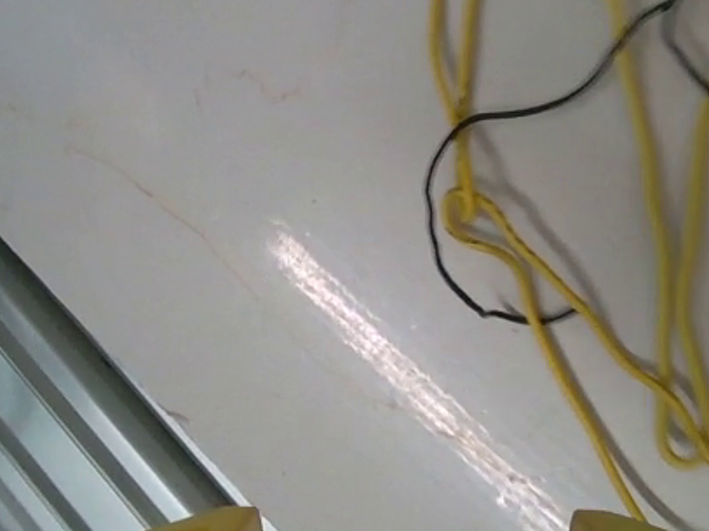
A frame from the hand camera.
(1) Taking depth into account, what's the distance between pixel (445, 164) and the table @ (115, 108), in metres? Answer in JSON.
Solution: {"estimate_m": 0.114}
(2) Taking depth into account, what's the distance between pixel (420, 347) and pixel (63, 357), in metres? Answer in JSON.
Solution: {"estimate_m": 0.134}
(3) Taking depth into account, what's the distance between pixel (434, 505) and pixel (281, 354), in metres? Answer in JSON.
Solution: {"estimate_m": 0.064}
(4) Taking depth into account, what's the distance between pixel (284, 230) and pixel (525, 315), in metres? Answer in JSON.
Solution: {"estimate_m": 0.075}
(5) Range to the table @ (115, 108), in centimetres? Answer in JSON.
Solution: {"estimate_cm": 23.0}
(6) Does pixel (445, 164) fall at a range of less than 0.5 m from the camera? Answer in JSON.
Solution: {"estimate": true}
